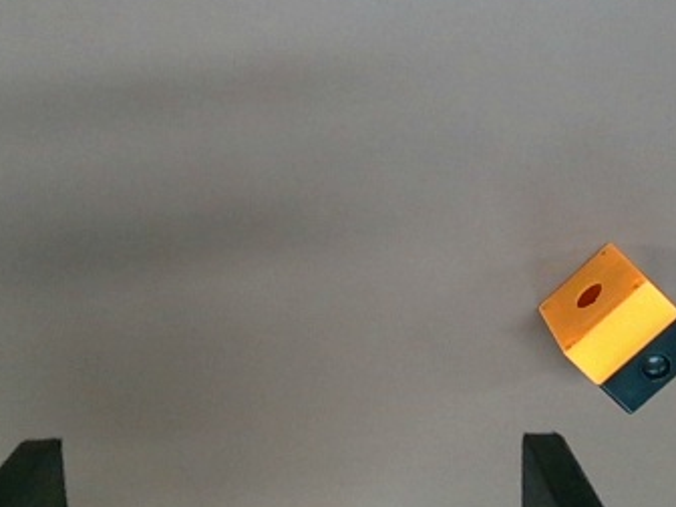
At what distance from the camera does the block at (618, 328) appear? Roughly is fine. Answer: 49 centimeters
Tell me the width of the block at (618, 328) in the real world. Roughly is fine. Answer: 9 centimeters
